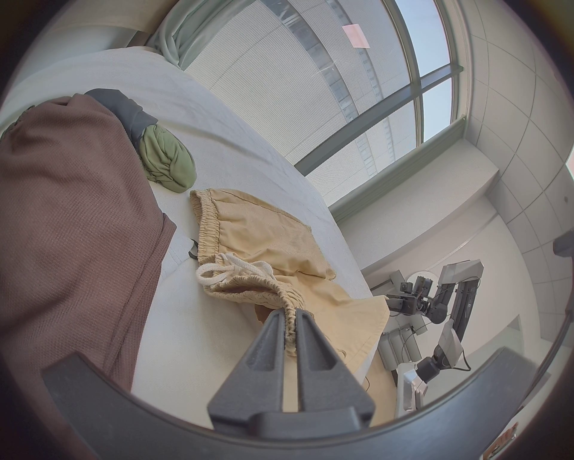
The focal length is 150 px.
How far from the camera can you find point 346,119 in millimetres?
1252

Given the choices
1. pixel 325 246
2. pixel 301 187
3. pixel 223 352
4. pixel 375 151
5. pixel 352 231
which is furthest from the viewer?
pixel 352 231

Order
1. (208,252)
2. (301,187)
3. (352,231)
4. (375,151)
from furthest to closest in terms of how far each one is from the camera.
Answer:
(352,231), (375,151), (301,187), (208,252)

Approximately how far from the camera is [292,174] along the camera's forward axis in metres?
1.08

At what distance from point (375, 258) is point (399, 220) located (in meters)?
0.61

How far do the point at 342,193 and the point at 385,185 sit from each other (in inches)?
24.08

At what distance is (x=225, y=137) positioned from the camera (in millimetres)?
453

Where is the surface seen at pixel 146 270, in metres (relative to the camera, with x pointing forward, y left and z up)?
(0.112, 0.131, -0.038)

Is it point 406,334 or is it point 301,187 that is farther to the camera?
point 406,334

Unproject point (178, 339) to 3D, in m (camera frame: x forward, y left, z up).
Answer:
(0.117, 0.110, -0.112)

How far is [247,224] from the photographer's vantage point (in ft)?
0.87

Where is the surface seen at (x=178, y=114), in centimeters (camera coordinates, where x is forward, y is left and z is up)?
(30.4, 29.1, 31.2)

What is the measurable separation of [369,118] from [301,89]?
0.72 meters

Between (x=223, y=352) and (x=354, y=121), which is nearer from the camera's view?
(x=223, y=352)

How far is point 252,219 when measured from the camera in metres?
0.28

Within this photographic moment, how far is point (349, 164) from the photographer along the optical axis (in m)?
1.63

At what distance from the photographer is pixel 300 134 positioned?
128.8cm

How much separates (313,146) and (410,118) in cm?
131.1

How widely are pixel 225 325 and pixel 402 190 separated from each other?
250.5 cm

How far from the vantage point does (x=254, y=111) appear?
3.270 feet

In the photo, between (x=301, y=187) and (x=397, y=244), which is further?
(x=397, y=244)

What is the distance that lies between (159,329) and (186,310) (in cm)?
3.8

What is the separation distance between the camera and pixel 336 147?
1339 mm
